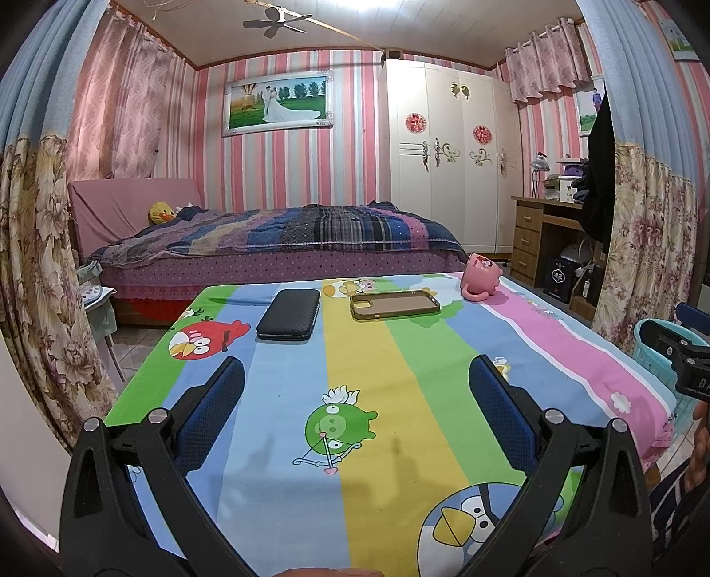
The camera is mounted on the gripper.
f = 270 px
In terms of distance to the camera, between the surface at 516,233 and the surface at 414,395 the larger belongs to the surface at 516,233.
From the viewpoint of this photo, the surface at 500,140 is 2.42m away.
Seen from the camera, the surface at 183,177 lies at a depth of 2.65m.
In the real scene, the surface at 516,233 and the surface at 183,177 are separated by 3.65m, point to point.
The vector from the surface at 319,314 to the surface at 264,73 has a length of 3.46m.
